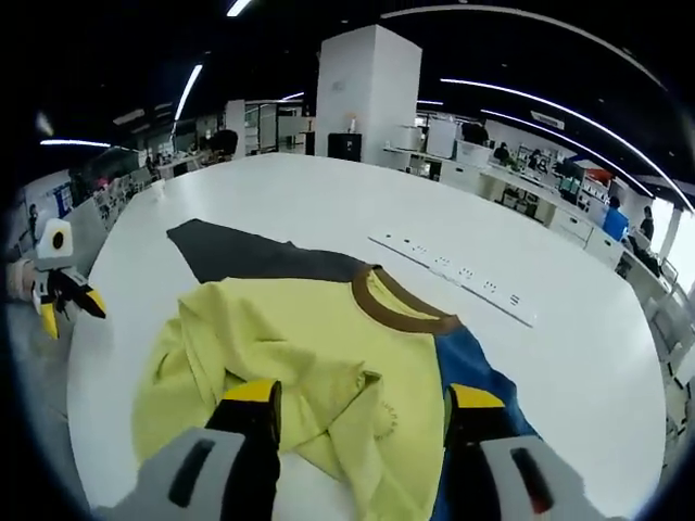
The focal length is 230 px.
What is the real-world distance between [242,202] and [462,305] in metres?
0.552

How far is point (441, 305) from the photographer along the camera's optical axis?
0.262 m

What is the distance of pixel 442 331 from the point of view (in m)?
0.216

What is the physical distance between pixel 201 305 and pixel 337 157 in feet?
8.882

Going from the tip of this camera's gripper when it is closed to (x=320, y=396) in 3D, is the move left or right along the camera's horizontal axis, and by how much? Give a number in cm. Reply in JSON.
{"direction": "left", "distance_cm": 3.8}

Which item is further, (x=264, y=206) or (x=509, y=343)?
(x=264, y=206)

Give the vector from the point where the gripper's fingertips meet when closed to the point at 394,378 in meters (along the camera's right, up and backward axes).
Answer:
(0.018, -0.029, -0.051)

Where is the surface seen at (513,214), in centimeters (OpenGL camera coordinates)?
(53.6, 22.4, -64.7)

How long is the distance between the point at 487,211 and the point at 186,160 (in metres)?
5.200

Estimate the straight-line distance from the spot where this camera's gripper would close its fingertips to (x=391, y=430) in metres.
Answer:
0.060

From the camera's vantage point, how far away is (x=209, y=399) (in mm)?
123

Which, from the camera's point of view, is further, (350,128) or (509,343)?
(350,128)

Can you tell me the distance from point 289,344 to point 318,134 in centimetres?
334.1

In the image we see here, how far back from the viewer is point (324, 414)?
0.454 ft

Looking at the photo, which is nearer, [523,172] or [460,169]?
[460,169]

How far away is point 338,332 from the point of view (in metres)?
0.213

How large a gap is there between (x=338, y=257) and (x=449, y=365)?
20.3 centimetres

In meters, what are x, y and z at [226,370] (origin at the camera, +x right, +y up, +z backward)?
(-0.107, -0.074, -0.151)

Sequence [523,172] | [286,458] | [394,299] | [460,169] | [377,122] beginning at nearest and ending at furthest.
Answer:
[286,458] < [394,299] < [460,169] < [377,122] < [523,172]

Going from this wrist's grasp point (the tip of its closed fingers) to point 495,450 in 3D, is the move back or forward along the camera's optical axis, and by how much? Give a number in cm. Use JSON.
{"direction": "back", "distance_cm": 8.1}

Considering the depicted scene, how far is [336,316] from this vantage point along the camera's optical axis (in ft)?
0.759

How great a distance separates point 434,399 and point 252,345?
0.152m

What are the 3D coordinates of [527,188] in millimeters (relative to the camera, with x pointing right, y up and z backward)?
(1554, 836, -1583)

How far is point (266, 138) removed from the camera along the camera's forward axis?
4.932 m

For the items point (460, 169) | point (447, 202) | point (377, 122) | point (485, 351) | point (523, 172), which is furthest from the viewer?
point (523, 172)

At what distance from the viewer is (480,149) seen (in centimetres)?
170.2

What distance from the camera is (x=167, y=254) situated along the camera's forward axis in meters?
0.312
